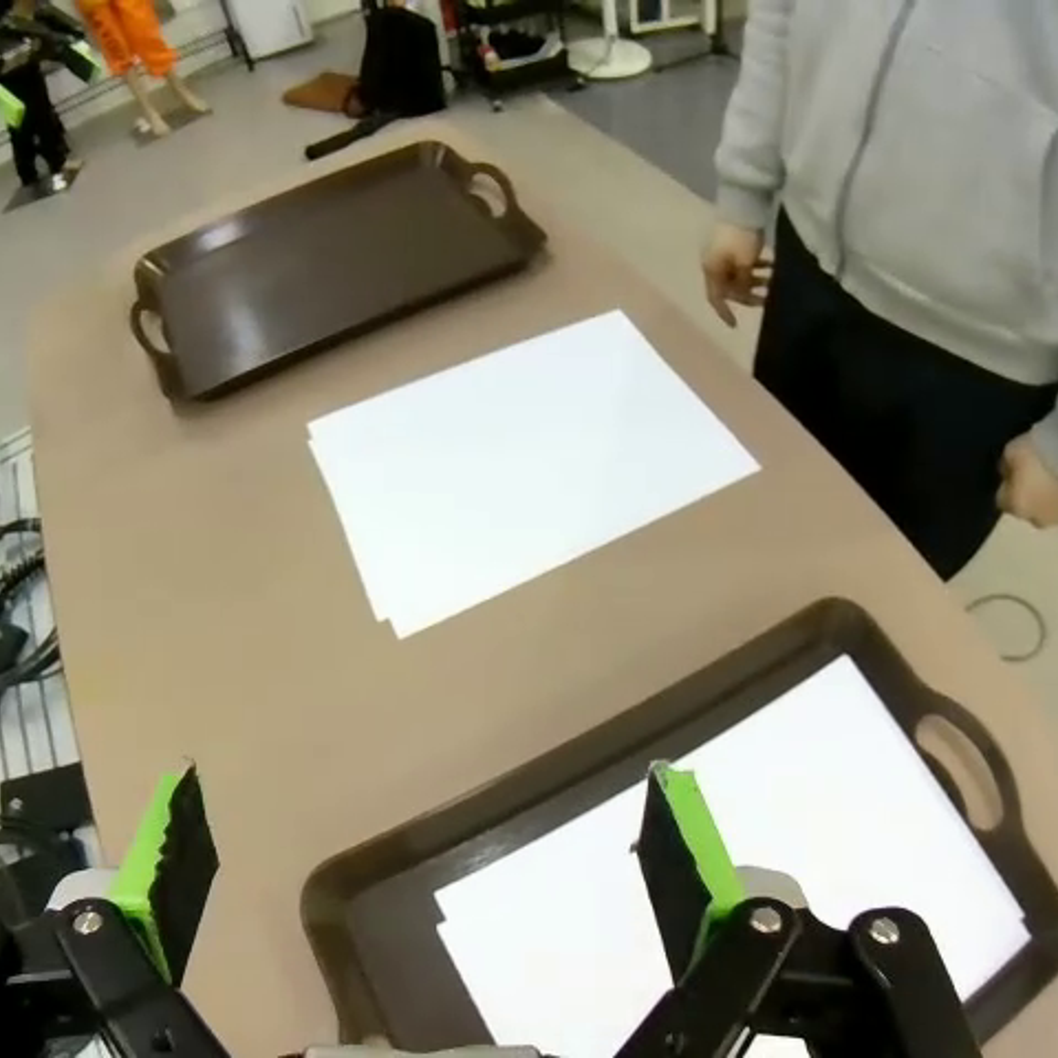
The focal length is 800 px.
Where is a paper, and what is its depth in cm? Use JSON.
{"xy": [479, 474], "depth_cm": 60.2}
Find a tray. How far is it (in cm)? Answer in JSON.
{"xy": [415, 225], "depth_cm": 79.8}
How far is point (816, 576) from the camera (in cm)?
50.0
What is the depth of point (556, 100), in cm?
269.3
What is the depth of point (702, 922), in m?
0.096
